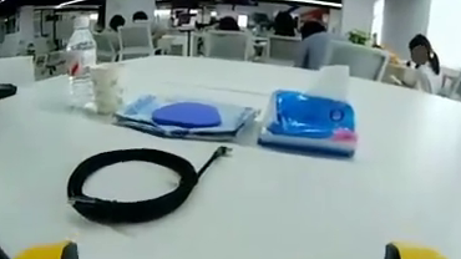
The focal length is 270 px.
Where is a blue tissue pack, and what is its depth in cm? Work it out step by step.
Pixel: (303, 122)
Edges: (266, 115), (355, 132)
Apparent span = √((355 − 266)² + (132 − 115)²) = 91 px
Real span ≈ 12.4 cm
Depth = focal length × real span ÷ apparent span = 270 × 12.4 ÷ 91 = 36.8 cm
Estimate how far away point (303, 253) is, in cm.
17.7
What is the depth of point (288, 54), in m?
2.81
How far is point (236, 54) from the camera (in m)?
2.83
